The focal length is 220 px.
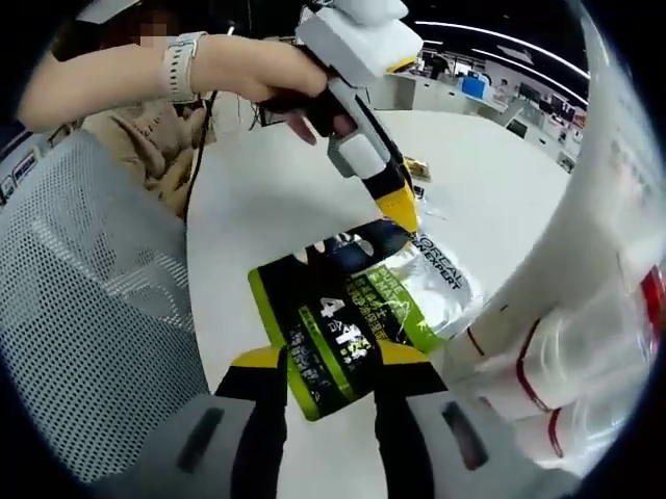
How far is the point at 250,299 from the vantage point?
146 mm

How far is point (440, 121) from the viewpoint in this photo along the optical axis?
48.3cm

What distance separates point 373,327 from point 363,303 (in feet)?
0.061

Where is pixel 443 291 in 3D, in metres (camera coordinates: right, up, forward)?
(0.083, -0.031, 0.144)

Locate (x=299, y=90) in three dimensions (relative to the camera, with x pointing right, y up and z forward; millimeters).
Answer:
(-21, 108, 120)

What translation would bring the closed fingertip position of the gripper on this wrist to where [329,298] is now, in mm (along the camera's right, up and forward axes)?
(-12, 23, 15)

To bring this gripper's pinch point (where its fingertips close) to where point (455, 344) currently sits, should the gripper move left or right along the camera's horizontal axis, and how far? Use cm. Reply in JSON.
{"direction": "right", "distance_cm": 6.0}

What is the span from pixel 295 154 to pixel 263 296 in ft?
0.748

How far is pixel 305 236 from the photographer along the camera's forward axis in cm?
18.6

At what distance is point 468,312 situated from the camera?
0.133 m

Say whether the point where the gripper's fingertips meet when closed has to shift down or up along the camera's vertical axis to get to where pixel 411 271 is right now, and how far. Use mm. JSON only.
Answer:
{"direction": "up", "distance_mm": 39}

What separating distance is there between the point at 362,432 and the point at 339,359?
1.89 inches

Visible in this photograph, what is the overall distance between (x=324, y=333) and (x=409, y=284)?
0.069 m

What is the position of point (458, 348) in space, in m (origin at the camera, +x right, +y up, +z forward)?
(0.070, -0.054, 0.097)

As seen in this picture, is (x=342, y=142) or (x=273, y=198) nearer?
(x=342, y=142)

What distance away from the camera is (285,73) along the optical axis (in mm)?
104

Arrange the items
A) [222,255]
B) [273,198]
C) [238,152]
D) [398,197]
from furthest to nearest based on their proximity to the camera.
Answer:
[238,152] > [273,198] > [222,255] > [398,197]

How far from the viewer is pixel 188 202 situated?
0.758ft

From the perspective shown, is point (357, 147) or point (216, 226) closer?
point (357, 147)

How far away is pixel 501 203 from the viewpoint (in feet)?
0.751

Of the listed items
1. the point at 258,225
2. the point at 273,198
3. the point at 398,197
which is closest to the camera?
the point at 398,197

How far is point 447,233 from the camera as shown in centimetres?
18.8

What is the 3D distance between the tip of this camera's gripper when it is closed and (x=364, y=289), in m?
0.036

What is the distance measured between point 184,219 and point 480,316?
28.3 centimetres

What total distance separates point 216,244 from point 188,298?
56 mm

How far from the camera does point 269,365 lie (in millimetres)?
86

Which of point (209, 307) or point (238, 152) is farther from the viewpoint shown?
point (238, 152)
